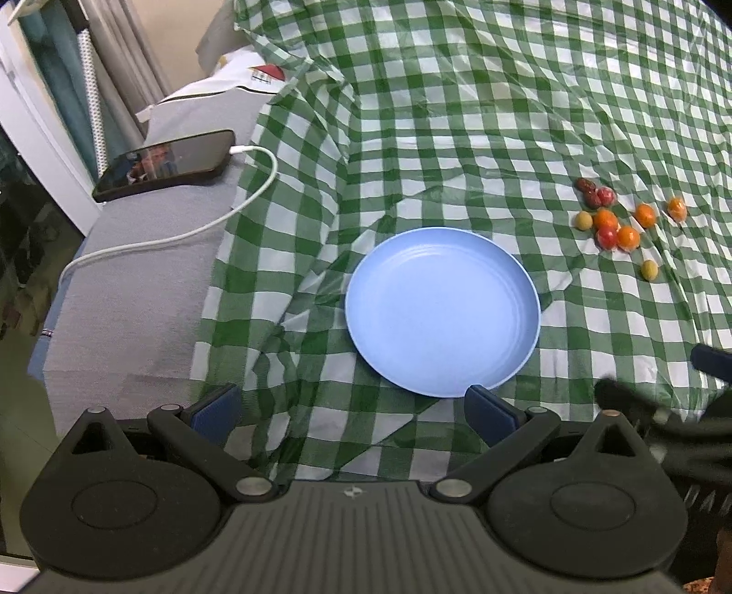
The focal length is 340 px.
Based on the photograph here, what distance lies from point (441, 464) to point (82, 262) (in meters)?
0.362

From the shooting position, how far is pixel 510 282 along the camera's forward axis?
34.3 cm

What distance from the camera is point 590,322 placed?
1.030 feet

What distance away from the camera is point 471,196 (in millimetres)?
433

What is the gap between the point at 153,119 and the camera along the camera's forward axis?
35.6cm

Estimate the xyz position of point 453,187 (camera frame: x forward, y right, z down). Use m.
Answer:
(0.441, 0.135, -0.163)

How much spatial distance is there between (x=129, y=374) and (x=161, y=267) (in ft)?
0.294

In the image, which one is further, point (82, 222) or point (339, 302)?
point (82, 222)

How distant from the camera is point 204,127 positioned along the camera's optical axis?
1.121 ft

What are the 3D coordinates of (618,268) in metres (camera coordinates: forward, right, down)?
(0.341, 0.338, -0.046)

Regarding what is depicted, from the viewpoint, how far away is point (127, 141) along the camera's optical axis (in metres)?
0.619

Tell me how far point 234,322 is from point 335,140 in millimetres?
363

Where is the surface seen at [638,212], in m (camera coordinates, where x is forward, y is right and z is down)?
(0.367, 0.425, -0.140)

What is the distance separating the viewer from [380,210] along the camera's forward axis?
1.440 feet

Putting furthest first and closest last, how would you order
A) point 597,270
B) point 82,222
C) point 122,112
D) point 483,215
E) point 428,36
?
point 82,222
point 122,112
point 428,36
point 483,215
point 597,270

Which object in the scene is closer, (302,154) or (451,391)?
(451,391)

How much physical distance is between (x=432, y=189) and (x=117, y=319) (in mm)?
402

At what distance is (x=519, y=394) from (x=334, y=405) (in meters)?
0.178

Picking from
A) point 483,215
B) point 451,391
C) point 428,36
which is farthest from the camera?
point 428,36

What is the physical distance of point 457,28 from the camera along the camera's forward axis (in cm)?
42.7

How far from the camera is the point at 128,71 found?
54.0 cm

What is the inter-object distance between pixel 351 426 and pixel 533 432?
230 millimetres

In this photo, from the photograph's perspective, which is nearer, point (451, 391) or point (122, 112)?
point (451, 391)
